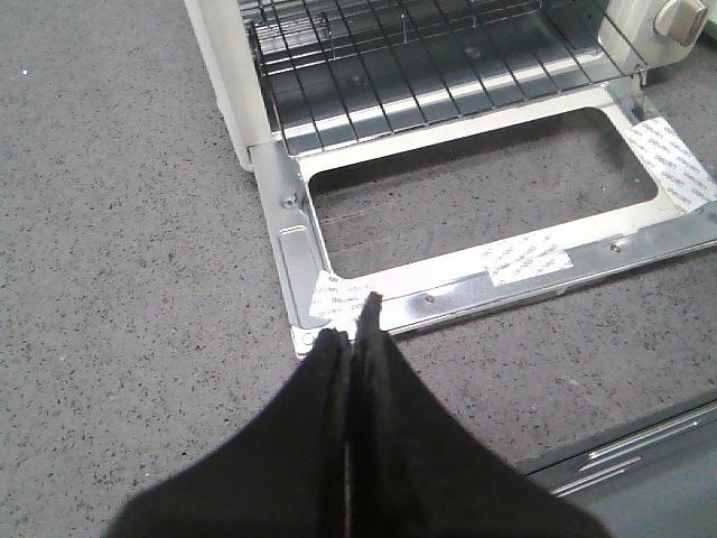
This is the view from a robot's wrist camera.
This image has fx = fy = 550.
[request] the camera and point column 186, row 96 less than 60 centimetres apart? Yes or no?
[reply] yes
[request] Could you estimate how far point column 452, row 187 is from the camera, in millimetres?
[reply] around 408 millimetres
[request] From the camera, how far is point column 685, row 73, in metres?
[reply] around 0.461 metres
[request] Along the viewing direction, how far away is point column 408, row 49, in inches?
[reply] around 16.9 inches
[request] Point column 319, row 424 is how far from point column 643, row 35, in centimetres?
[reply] around 43.3 centimetres
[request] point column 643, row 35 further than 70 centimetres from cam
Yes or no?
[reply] no
